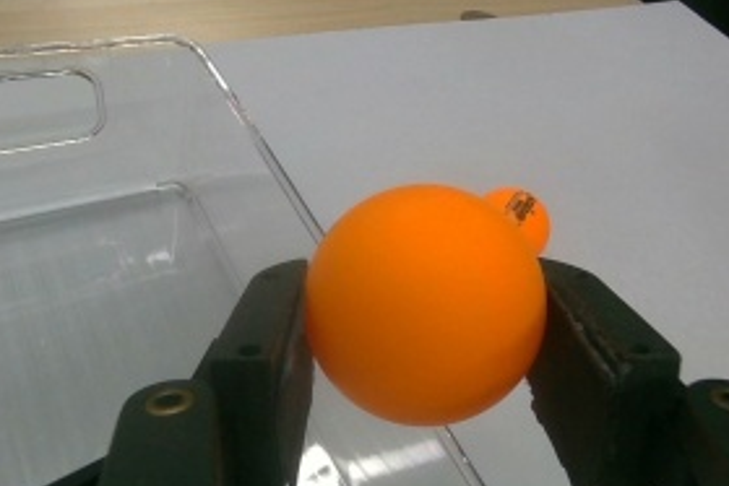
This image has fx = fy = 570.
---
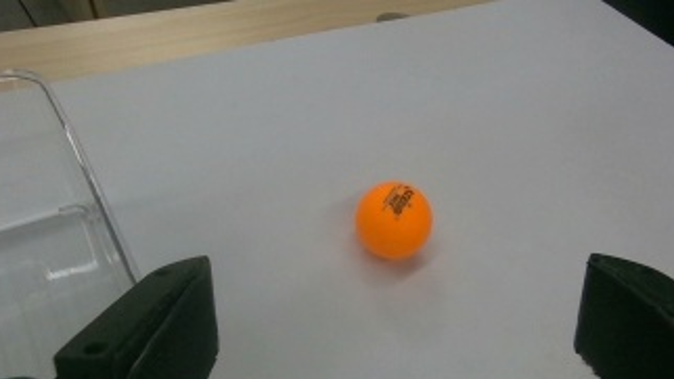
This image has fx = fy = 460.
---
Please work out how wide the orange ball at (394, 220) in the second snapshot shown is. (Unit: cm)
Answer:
3.8 centimetres
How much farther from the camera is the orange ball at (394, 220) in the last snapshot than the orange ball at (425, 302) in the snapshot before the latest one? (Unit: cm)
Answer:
14.7 centimetres
